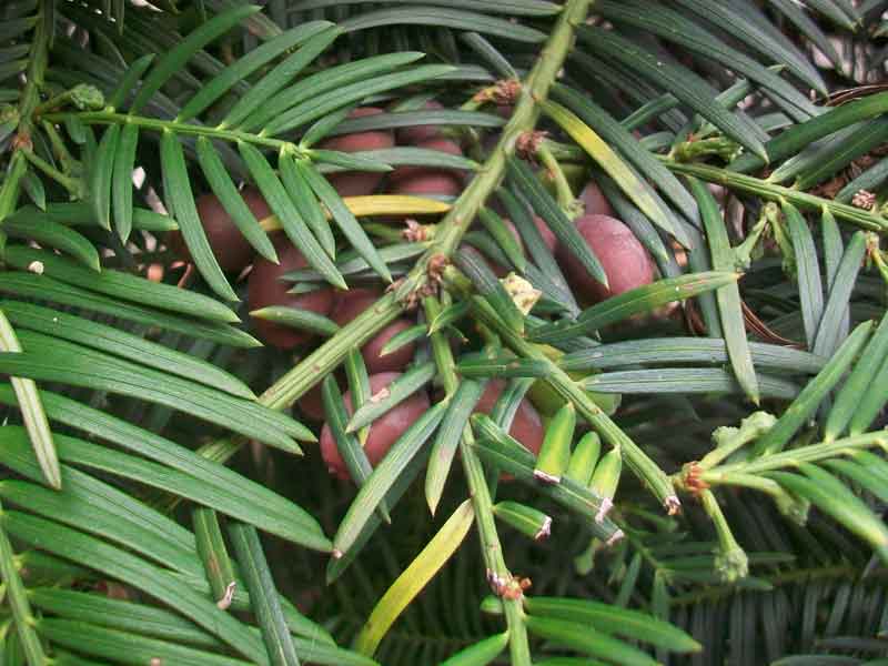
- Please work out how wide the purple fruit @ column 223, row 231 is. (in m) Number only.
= 0.017
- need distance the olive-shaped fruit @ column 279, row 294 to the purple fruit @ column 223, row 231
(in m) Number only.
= 0.019
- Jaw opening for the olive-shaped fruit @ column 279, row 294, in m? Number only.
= 0.017
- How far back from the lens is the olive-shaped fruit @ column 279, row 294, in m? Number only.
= 0.274
